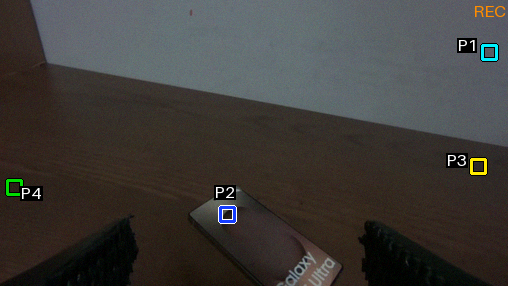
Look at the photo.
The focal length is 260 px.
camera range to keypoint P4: 0.298 m
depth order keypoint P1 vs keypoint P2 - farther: Keypoint P1
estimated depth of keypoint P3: 0.522 m
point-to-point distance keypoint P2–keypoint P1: 0.624 m
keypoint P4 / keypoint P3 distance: 0.771 m
